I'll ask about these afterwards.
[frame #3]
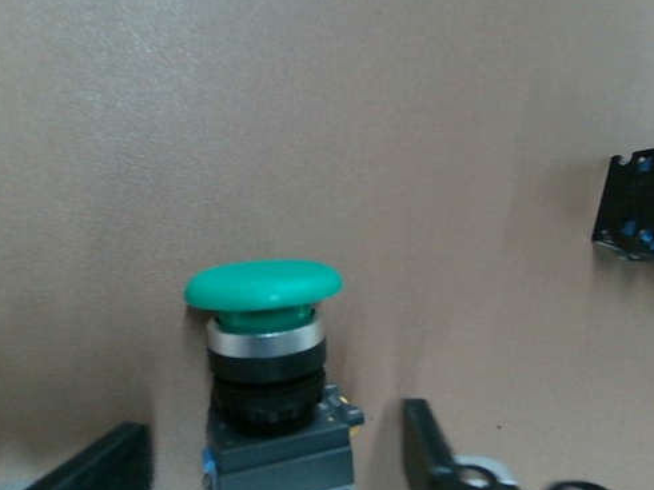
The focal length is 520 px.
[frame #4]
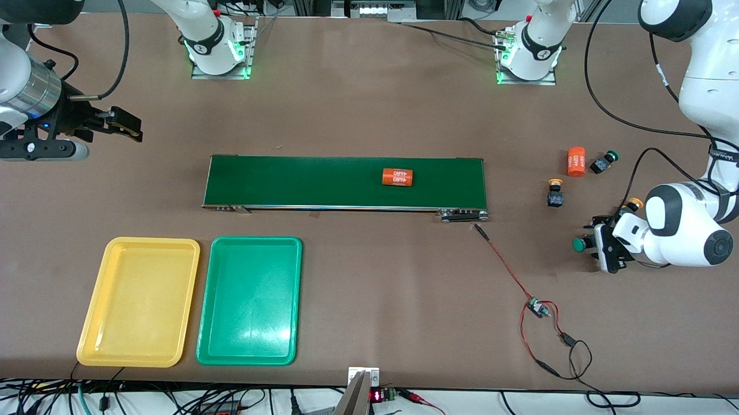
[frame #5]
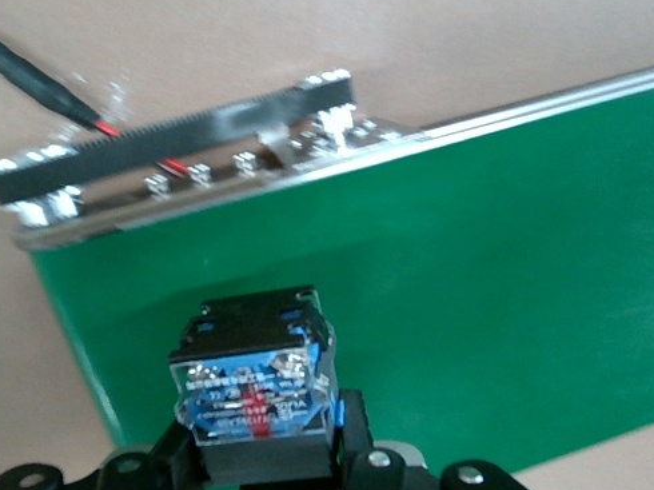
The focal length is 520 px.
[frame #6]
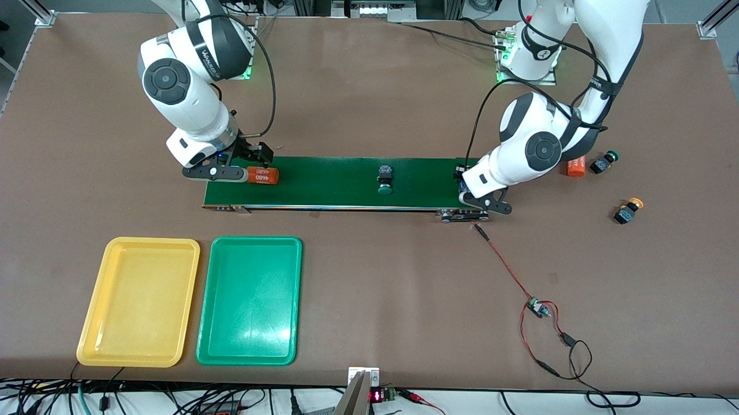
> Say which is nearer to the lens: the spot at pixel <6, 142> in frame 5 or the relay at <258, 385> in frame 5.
Should be the relay at <258, 385> in frame 5.
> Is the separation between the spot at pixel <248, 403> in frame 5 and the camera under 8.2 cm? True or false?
false
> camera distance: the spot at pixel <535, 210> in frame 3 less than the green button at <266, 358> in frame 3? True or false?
false
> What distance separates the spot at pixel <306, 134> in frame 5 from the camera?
I'd estimate 18.8 cm.
